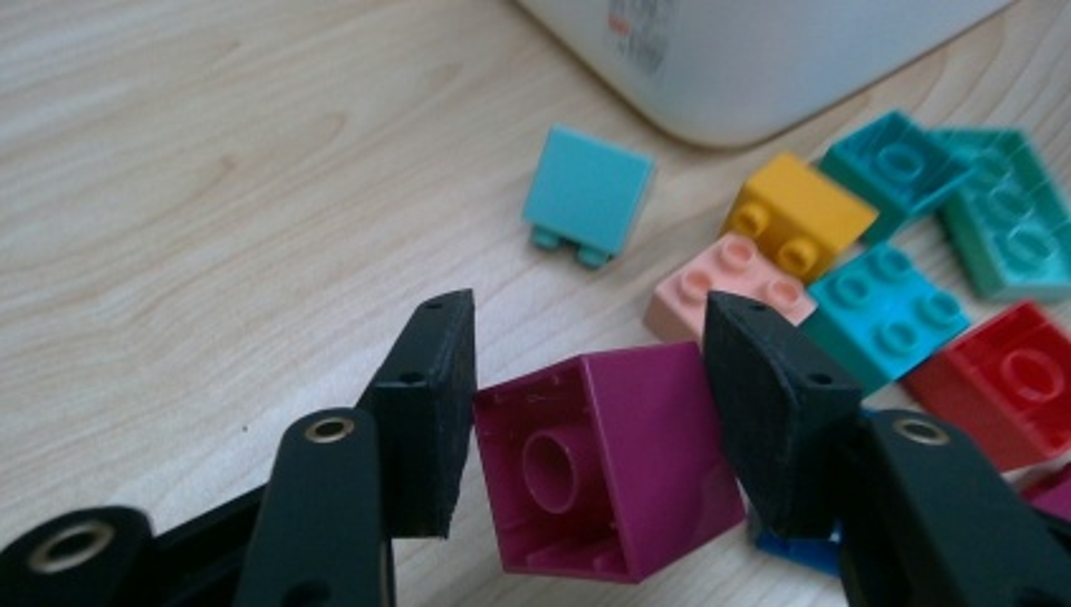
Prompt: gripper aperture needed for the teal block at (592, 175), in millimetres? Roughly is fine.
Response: 32 mm

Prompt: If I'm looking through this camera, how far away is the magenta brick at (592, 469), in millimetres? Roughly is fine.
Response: 81 mm

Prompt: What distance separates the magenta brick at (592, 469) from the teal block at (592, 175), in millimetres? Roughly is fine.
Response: 98 mm

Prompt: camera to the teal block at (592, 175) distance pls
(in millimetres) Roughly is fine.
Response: 158 mm

